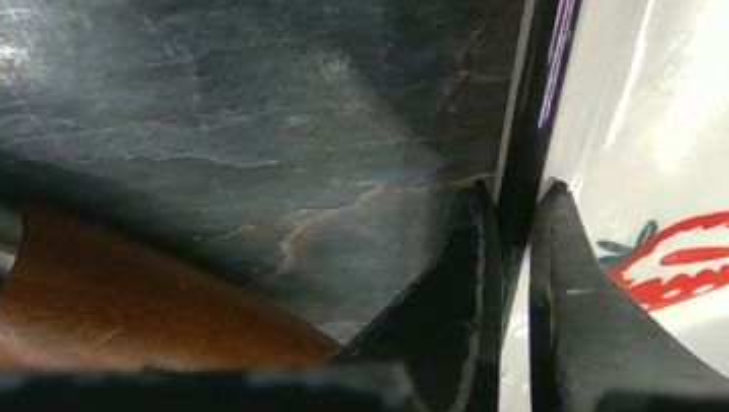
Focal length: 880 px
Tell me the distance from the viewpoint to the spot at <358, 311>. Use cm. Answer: The camera sees the spot at <358, 311> at a depth of 19.2 cm.
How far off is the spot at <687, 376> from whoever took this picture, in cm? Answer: The distance from the camera to the spot at <687, 376> is 7.8 cm.
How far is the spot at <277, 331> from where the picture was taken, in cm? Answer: The spot at <277, 331> has a depth from the camera of 16.0 cm.
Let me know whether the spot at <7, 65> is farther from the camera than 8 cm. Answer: yep
